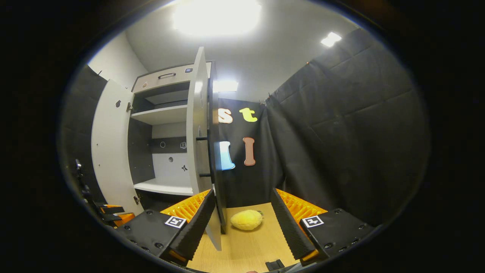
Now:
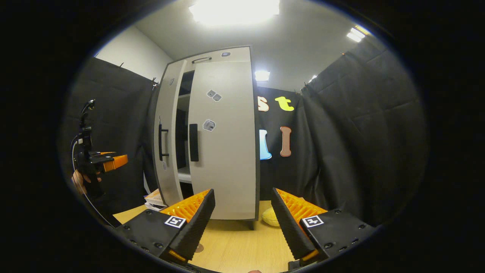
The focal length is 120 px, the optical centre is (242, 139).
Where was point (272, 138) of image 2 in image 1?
[236, 149]
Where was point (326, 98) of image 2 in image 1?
[288, 107]
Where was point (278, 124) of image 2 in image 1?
[241, 135]
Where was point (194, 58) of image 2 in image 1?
[161, 73]
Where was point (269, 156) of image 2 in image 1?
[233, 166]
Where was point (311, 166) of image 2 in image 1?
[276, 173]
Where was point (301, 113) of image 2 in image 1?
[264, 123]
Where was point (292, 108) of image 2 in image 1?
[256, 119]
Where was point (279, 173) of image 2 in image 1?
[244, 181]
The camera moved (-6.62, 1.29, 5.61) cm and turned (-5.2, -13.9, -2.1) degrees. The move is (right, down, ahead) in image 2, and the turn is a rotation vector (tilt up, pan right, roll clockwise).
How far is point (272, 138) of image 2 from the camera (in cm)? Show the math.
In image 1: (236, 149)
Lens distortion: small
Corrected for the turn = (236, 149) rotated by (5.2, 13.9, 2.1) degrees = (265, 138)
Shift in x = 265 - 272 = -7 px, too small to triangulate
Depth by eye ~ 105.9 cm
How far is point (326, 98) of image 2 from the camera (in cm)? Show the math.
In image 1: (288, 107)
Lens distortion: too large to triangulate
Depth by eye ~ 86.1 cm
